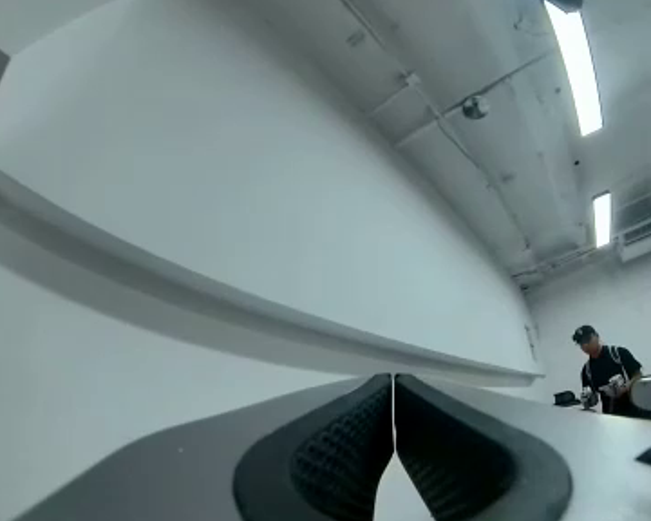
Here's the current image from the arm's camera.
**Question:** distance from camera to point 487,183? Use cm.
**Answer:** 231.1 cm or so.

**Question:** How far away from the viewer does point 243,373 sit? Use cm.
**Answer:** Depth: 87.8 cm.

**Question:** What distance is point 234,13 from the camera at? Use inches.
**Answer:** Its depth is about 48.4 in.

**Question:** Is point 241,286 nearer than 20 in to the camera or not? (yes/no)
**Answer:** no

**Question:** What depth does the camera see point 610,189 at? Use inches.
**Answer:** Looks like 90.0 in.

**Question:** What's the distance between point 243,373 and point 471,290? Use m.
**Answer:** I'd say 1.991 m.

